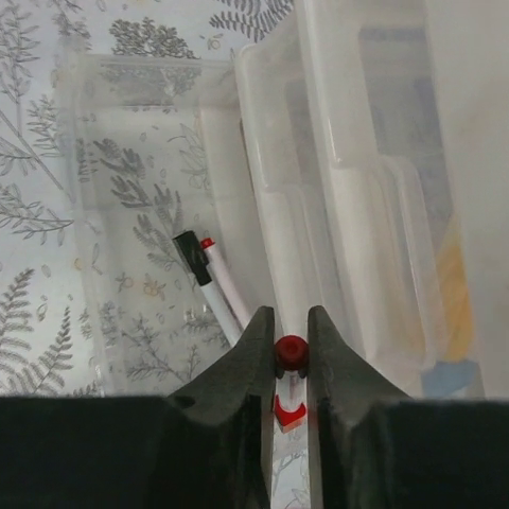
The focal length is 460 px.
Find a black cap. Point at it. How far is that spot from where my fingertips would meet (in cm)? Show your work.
Where the fingertips would meet: at (291, 316), depth ≈ 14.9 cm
Black cap: at (191, 251), depth ≈ 27.7 cm
Ahead = object depth - fingertip depth = 27.7 - 14.9 = 12.8 cm
Right of the fingertips ≈ -6.1 cm
Down from the fingertips ≈ -2.3 cm
Total distance = √(ahead² + right² + down²) = √(12.8² + (-6.1)² + (-2.3)²) = 14.4 cm
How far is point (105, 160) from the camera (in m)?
0.271
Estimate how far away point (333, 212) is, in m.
0.191
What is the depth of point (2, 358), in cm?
24.4
